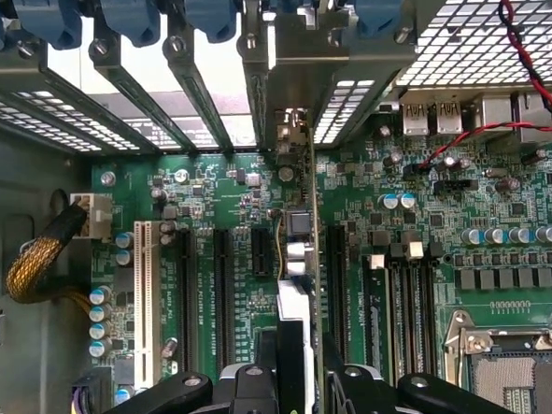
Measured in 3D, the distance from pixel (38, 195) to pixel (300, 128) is 5 inches.
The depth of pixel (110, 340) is 8 inches.
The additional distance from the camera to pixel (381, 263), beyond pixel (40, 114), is 2 inches.
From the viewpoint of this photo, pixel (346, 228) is 8 inches away.
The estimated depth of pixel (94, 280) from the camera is 8 inches.
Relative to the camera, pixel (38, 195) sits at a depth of 7 inches.
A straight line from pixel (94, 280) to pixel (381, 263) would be 6 inches long.
